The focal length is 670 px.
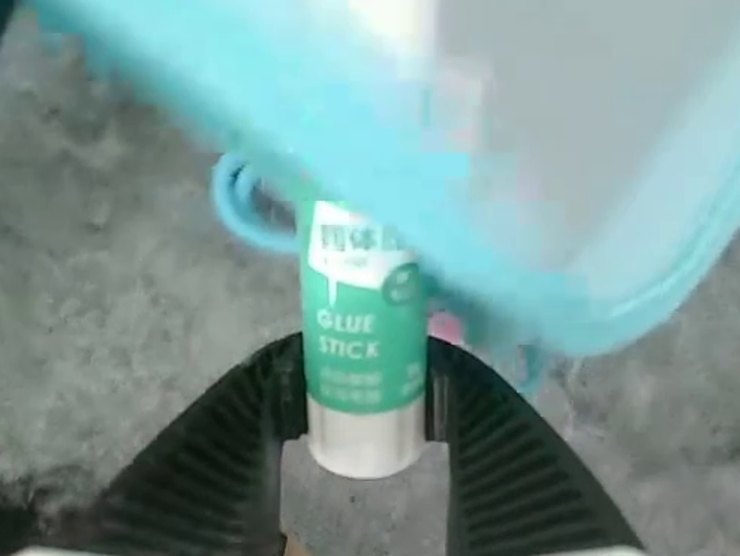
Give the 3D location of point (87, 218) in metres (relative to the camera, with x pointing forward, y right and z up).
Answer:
(0.216, -0.088, 0.019)

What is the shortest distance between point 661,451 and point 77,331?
0.21 meters

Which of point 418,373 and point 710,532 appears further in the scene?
point 710,532

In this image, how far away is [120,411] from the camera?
0.827 ft

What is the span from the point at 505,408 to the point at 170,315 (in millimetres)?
150

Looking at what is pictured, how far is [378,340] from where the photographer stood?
114 millimetres

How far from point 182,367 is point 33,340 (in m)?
0.05

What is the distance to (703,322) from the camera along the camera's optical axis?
217mm

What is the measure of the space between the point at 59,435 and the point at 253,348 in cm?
8.6

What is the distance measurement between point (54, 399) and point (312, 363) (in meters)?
0.17

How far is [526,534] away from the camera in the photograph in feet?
0.28

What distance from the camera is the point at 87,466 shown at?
0.27m

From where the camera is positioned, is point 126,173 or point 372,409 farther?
point 126,173

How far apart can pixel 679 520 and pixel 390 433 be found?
189 millimetres

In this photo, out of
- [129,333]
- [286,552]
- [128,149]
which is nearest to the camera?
[128,149]

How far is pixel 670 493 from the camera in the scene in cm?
25.2

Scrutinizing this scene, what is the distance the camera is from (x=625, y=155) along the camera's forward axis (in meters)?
0.19

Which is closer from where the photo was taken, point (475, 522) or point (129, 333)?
point (475, 522)

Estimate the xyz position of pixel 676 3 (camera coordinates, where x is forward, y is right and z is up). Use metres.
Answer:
(0.171, 0.081, 0.072)

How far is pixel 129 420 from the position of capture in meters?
0.25

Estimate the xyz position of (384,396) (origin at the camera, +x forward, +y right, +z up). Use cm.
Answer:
(11.9, 0.3, -2.1)

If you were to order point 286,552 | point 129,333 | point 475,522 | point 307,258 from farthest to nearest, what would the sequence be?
point 286,552, point 129,333, point 307,258, point 475,522

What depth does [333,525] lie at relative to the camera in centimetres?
27.0
